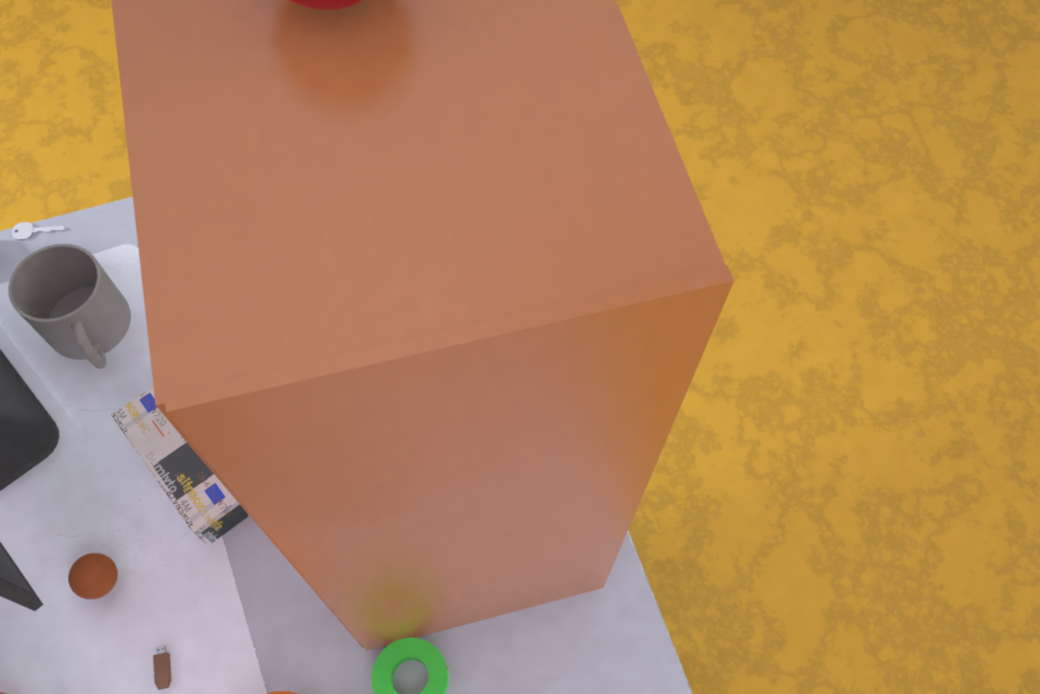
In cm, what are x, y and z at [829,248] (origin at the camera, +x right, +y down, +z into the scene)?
(56.7, -18.1, 176.9)

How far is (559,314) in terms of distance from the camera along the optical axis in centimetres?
36.4

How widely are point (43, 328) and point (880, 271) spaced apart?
1.39 m

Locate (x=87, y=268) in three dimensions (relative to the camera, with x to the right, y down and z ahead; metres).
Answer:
(-0.428, -0.078, 0.956)

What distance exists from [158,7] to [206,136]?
7.8cm

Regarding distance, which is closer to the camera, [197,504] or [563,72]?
[563,72]

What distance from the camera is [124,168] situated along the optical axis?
182.7 centimetres

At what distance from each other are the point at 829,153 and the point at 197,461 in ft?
4.65

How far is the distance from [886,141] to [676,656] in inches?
53.47

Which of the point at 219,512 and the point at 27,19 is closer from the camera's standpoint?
the point at 219,512

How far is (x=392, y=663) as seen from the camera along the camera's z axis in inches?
32.25

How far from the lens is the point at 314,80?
0.41 meters

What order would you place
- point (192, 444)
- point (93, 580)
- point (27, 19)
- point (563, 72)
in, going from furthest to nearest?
point (27, 19) → point (93, 580) → point (563, 72) → point (192, 444)

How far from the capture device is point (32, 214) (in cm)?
177.9

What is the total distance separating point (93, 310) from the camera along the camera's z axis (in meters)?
0.91

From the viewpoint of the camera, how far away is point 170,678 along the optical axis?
0.82m

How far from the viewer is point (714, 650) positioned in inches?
57.30
